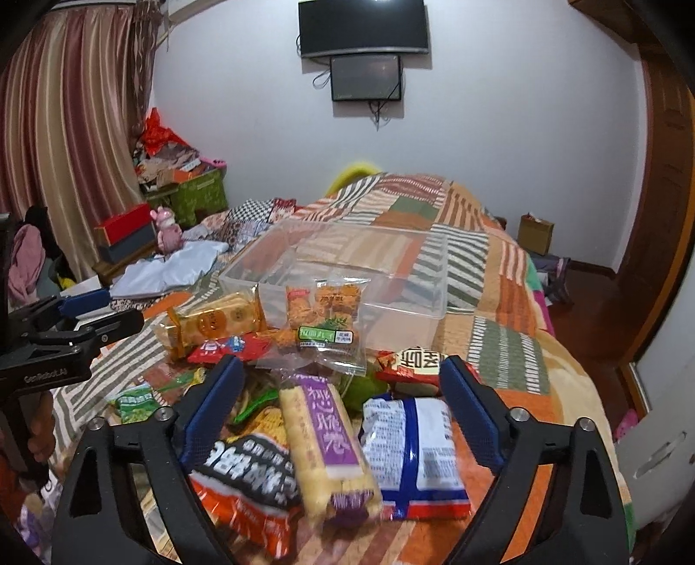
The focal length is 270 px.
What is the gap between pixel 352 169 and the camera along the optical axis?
1532 millimetres

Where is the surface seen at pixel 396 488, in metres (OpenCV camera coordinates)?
(0.036, 0.125, 0.131)

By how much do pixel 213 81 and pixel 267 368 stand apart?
80.57 inches

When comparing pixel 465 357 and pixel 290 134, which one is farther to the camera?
pixel 290 134

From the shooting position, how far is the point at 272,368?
190 millimetres

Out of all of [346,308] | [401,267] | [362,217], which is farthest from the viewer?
[362,217]

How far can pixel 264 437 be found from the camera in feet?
0.476

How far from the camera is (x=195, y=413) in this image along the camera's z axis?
6.8cm

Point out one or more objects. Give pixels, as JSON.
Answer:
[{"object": "curtain", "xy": [108, 116]}]

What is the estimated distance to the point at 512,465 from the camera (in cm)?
4.7

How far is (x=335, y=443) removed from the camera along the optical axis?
0.132 m

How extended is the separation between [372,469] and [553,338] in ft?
1.138

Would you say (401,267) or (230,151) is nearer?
(401,267)

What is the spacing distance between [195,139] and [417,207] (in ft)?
6.112

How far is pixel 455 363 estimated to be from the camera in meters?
0.098

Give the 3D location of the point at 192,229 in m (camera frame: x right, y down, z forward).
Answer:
(-0.719, -0.289, 1.151)

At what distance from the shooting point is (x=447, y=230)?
1.668 feet

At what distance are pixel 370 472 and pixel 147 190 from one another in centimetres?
191.9
